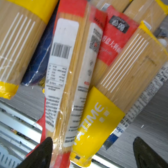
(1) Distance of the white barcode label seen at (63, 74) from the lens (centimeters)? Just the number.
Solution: 16
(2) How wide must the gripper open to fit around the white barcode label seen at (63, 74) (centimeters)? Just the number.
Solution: 3
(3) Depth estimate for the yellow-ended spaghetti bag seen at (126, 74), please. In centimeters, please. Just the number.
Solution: 18
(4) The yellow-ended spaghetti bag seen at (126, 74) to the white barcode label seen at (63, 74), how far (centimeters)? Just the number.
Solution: 11
